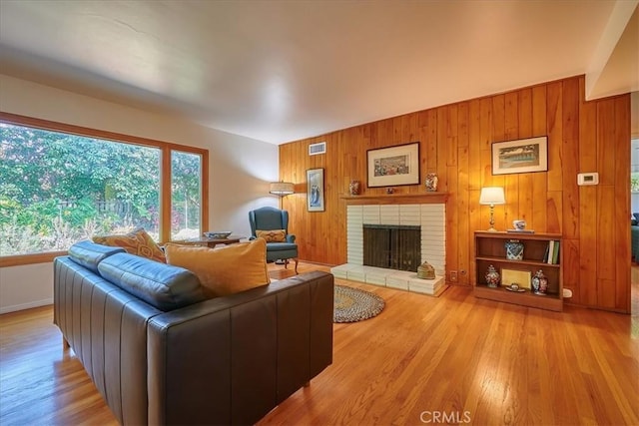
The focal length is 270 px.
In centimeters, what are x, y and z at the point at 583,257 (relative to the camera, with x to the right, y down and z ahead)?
(279, 47, 284)

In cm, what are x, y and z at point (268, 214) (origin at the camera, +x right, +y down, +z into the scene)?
(-91, 4, 476)

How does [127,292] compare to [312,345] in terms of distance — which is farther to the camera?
[312,345]

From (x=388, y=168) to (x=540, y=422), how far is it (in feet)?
10.9

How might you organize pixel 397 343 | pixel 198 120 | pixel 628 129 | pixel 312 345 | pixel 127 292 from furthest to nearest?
pixel 198 120 > pixel 628 129 > pixel 397 343 > pixel 312 345 > pixel 127 292

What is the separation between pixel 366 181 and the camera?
4395 mm

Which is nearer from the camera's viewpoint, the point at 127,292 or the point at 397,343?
the point at 127,292

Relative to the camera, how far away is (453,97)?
335cm

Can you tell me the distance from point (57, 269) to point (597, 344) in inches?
161

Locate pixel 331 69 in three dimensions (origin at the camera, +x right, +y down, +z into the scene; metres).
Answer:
(0.12, -1.41, 2.63)

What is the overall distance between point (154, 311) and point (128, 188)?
3.41 metres

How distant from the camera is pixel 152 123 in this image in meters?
3.83

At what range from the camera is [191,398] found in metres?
0.92

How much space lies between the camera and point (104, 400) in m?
1.41

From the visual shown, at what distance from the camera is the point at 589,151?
9.12 ft

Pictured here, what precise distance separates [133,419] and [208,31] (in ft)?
7.95

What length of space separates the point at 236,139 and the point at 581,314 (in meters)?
5.24

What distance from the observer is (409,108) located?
3.72m

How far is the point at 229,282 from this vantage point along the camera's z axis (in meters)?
1.29

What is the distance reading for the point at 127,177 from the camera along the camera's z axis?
12.0 ft

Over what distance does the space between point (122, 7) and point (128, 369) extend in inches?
87.0

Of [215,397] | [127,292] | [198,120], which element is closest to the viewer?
[215,397]
